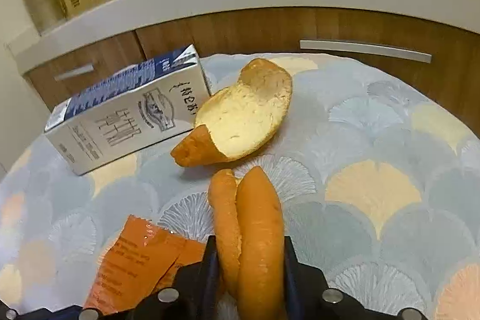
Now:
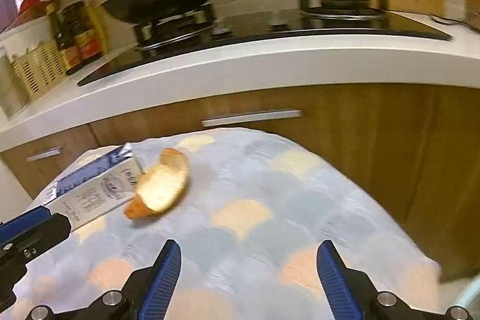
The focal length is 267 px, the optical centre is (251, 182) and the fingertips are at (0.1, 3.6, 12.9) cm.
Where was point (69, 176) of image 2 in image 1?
[91, 90]
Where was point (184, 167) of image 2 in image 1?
[282, 91]
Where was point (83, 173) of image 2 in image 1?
[113, 85]
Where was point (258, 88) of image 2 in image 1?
[388, 10]
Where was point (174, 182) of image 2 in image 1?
[262, 115]
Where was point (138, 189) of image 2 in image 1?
[200, 119]
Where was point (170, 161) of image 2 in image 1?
[258, 82]
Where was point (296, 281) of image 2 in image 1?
[454, 319]
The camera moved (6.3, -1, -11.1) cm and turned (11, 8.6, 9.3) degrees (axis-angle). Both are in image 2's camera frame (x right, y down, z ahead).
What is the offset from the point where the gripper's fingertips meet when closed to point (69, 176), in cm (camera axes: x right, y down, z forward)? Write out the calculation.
Match in image 1: (91, 90)
Lens distortion: too large to triangulate
Estimated depth ~ 27.0 cm
Right of the camera ~ -22.2 cm
Down from the camera ~ -0.7 cm
From the fingertips = (right, down, depth) - fingertips = (-22.2, -0.7, 27.0) - (0.1, 3.6, 12.9) = (-22.3, -4.3, 14.1) cm
Between the fingers? no
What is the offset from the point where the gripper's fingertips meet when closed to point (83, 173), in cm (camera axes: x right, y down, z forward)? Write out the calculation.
Match in image 1: (113, 85)
Lens distortion: too large to triangulate
Estimated depth ~ 27.0 cm
Right of the camera ~ -19.8 cm
Down from the camera ~ -1.0 cm
From the fingertips = (right, down, depth) - fingertips = (-19.8, -1.0, 27.0) - (0.1, 3.6, 12.9) = (-19.9, -4.6, 14.1) cm
Between the fingers? no
